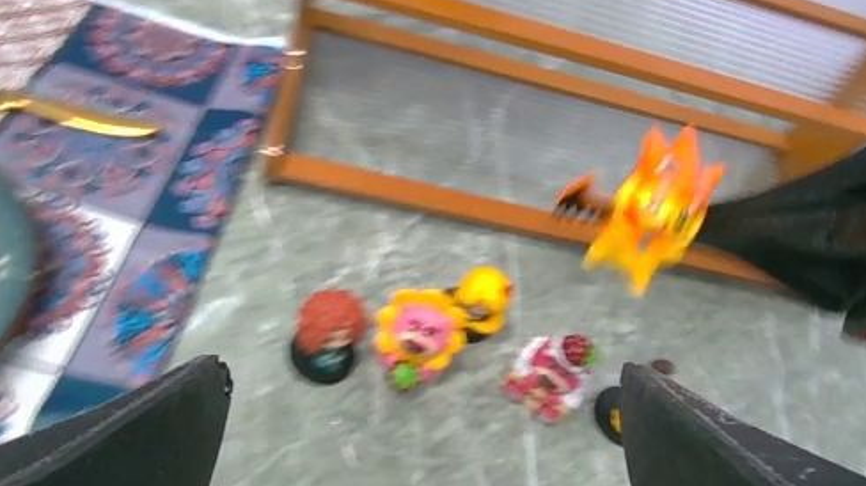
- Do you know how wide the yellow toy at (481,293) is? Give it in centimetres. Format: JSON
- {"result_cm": 3.6}
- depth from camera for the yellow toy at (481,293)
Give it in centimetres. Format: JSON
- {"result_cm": 45.6}
